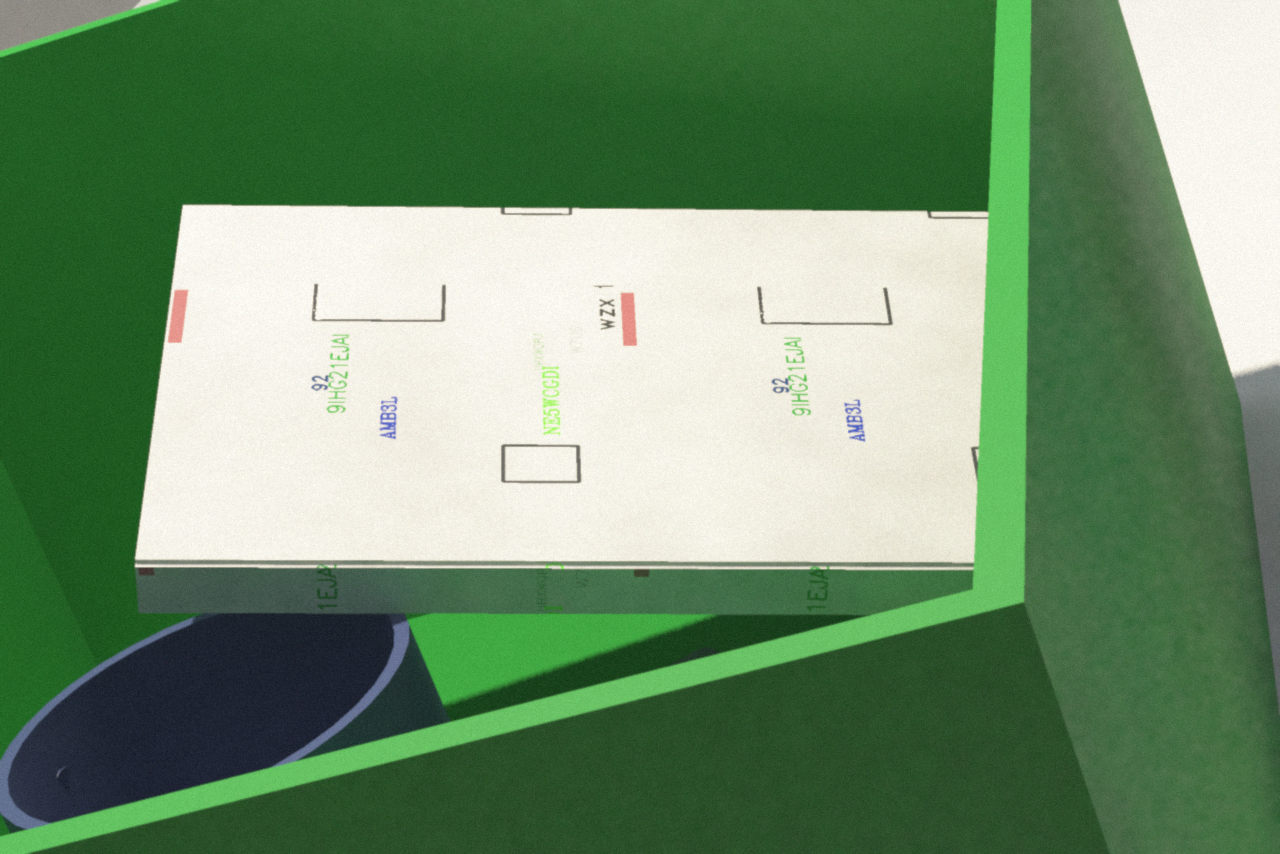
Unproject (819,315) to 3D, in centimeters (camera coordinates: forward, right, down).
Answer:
(69.3, 3.8, -2.3)

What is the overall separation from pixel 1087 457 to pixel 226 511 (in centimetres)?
23.2

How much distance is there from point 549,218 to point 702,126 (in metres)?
0.058

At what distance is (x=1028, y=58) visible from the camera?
51.8 cm

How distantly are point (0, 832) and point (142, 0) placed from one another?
0.865 meters

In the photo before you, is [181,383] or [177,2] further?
[177,2]

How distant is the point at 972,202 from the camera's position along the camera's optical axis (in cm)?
75.9

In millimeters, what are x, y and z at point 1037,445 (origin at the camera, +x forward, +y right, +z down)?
(403, 49, 2)

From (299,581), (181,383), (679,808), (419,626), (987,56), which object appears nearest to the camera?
(679,808)

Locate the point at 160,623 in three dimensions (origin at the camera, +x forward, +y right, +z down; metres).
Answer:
(0.832, -0.121, 0.050)

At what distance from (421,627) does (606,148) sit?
134mm

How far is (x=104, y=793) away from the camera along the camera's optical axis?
2.159 feet

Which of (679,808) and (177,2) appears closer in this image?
(679,808)

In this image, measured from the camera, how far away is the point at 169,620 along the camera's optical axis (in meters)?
0.832

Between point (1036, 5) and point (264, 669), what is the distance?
219mm

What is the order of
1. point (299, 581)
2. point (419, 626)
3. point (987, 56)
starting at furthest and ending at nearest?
point (419, 626) > point (987, 56) > point (299, 581)

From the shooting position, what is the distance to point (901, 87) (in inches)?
29.50

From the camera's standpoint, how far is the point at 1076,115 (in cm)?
56.8

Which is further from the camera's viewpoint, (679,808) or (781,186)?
(781,186)

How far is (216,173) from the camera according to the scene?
77.7cm

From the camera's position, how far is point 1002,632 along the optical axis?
0.360 m

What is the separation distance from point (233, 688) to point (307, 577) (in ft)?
0.174

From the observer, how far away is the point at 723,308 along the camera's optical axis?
69.4 cm
